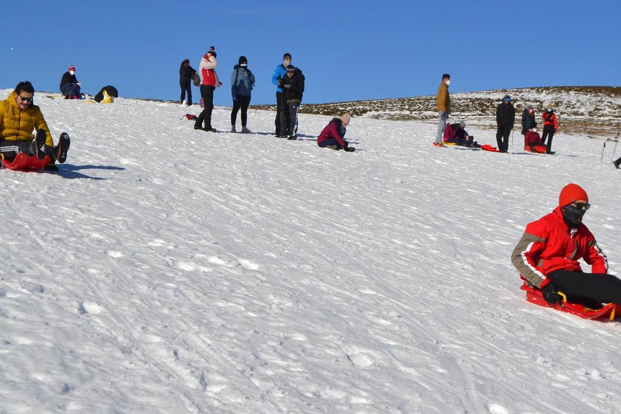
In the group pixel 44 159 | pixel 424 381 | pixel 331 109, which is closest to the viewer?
pixel 424 381

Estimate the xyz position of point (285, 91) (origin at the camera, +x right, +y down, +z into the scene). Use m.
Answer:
(-0.58, -2.69, 17.76)

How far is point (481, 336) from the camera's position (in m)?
5.90

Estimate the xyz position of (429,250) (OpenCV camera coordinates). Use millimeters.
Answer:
(1399, 511, 9054)

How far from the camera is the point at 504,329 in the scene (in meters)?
6.20

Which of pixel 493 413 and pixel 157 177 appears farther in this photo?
pixel 157 177

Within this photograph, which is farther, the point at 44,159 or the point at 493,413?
the point at 44,159

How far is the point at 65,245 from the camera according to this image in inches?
270

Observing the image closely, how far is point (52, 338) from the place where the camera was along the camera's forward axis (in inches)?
180

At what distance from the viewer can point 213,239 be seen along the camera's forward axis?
7946 millimetres

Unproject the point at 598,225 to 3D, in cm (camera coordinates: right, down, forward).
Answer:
(475, 31, 1265)

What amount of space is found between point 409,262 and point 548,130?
19.2 meters

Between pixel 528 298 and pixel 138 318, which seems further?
pixel 528 298

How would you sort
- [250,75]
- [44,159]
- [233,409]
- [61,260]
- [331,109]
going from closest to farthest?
[233,409] → [61,260] → [44,159] → [250,75] → [331,109]

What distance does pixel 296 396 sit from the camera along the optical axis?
418cm

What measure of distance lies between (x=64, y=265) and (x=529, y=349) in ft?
12.1

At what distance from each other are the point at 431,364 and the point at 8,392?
2627mm

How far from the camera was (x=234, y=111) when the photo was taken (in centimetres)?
1842

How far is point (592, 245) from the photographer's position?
277 inches

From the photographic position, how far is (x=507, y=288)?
7.77 metres

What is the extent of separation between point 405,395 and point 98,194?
242 inches

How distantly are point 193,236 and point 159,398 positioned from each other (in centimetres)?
409

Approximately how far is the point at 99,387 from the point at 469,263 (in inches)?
219
